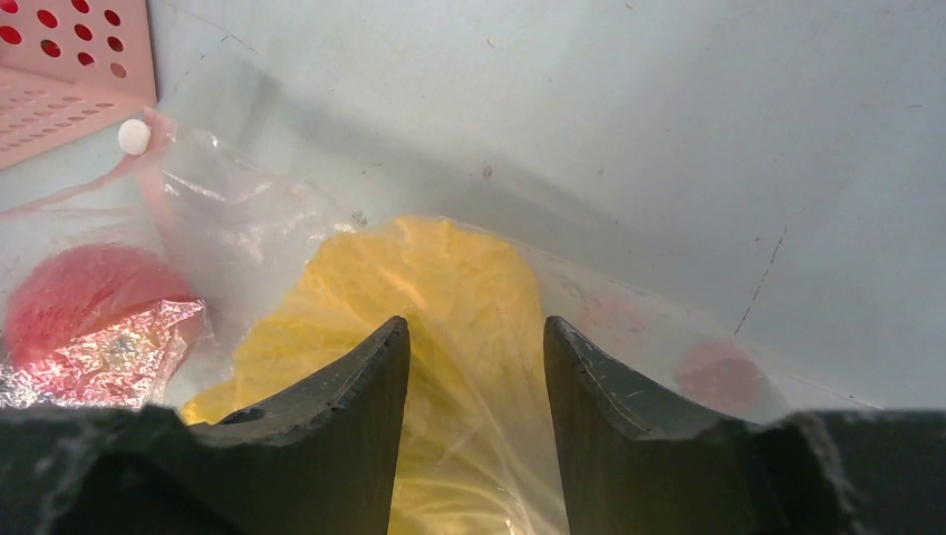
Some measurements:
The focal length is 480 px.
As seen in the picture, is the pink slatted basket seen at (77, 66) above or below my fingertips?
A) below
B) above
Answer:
B
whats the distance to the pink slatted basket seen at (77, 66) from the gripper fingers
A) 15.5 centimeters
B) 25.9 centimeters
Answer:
B
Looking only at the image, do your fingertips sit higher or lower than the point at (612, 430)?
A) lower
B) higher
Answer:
B
